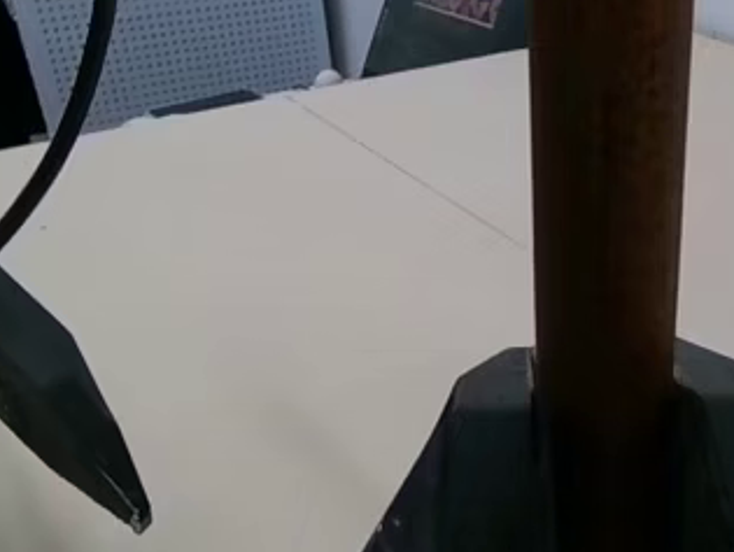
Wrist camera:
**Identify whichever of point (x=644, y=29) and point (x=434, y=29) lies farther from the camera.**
Point (x=434, y=29) is the more distant one.

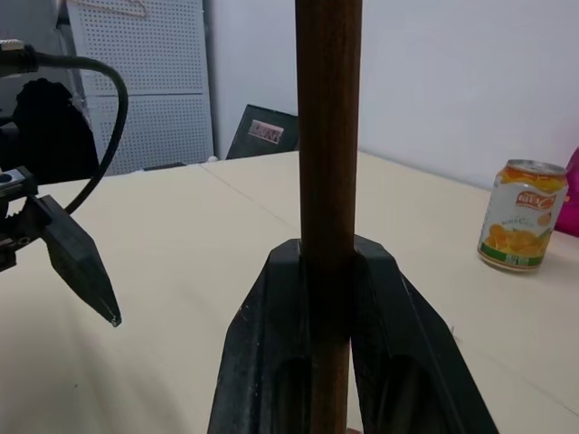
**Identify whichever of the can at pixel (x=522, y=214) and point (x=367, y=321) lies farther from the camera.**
The can at pixel (x=522, y=214) is the more distant one.

